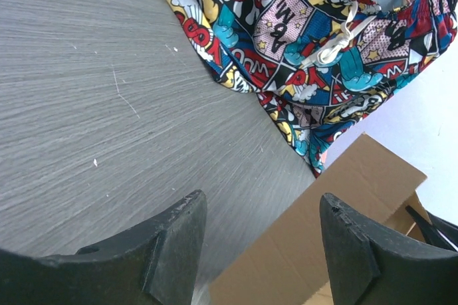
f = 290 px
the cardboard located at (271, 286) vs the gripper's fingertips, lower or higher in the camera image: lower
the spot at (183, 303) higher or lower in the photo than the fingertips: lower
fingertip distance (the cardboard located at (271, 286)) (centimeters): 9.6
